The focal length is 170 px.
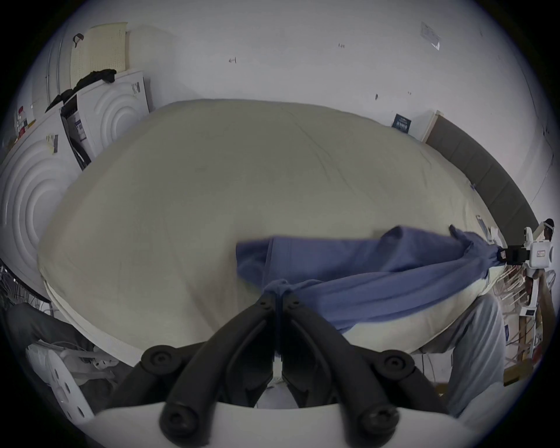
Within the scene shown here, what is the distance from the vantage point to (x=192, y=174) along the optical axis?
0.29 metres

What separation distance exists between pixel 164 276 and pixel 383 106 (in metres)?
1.46

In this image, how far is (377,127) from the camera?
73.9 centimetres

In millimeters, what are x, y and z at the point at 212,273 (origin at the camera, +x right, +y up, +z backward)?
(-80, -58, -179)

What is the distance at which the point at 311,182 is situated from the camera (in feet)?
0.99

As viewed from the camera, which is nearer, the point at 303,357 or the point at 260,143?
the point at 303,357

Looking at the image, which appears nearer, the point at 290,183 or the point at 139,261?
the point at 139,261

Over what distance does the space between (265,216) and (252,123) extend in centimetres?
40.3

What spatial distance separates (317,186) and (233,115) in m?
0.49

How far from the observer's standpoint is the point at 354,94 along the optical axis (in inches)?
31.94

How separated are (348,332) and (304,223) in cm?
15.9

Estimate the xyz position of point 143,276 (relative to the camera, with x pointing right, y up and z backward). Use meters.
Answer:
(-0.178, -0.068, -0.160)

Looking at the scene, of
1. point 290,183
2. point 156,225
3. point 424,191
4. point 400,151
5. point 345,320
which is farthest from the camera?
point 400,151

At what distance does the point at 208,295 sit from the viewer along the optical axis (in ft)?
0.53

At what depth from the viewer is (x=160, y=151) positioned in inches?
13.38

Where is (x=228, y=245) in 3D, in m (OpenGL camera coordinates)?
(-0.067, -0.027, -0.205)

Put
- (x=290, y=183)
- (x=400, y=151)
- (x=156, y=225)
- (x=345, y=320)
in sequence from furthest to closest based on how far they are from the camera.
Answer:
(x=400, y=151) → (x=290, y=183) → (x=156, y=225) → (x=345, y=320)

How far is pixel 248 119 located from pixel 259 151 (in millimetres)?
257

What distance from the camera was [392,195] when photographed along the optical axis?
1.050ft

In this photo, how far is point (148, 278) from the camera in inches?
6.31

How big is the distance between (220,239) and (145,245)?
11.9 cm

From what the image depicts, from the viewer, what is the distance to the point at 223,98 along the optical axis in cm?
83.7
